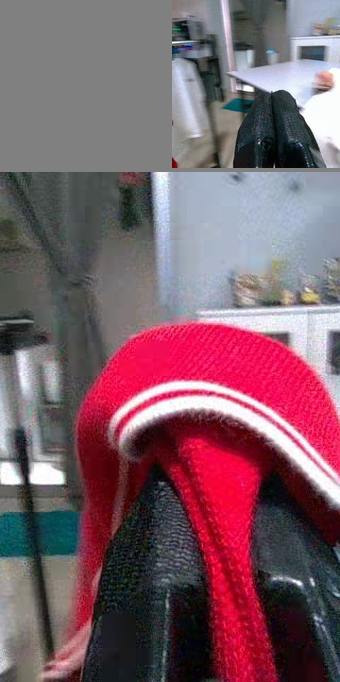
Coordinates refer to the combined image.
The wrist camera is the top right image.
Q1. So how far away from us is the spot at [257, 126] in this picture?
Options: 2.4 in | 4.1 in
A1. 2.4 in

Q2. What is the distance between the camera and the spot at [256, 97]?
Options: 7.5 in | 3.5 in
A2. 3.5 in

Q3. Between the spot at [264, 107] and the spot at [191, 136], which is at greater depth?
Options: the spot at [191, 136] | the spot at [264, 107]
A3. the spot at [191, 136]

Q4. Estimate the camera's range to the spot at [203, 113].
Options: 66.3 in | 124.9 in | 35.2 in | 235.2 in
A4. 35.2 in

Q5. How do the spot at [195, 112] and the spot at [262, 103] compare, which is closer to the camera?
Options: the spot at [195, 112] | the spot at [262, 103]
A5. the spot at [262, 103]

Q6. Calculate the distance from the spot at [264, 107] to the spot at [257, 126].
A6. 0.6 in

Q7. what is distance between the spot at [203, 113] and the spot at [256, 97]
Options: 60.7 in | 35.0 in
A7. 35.0 in

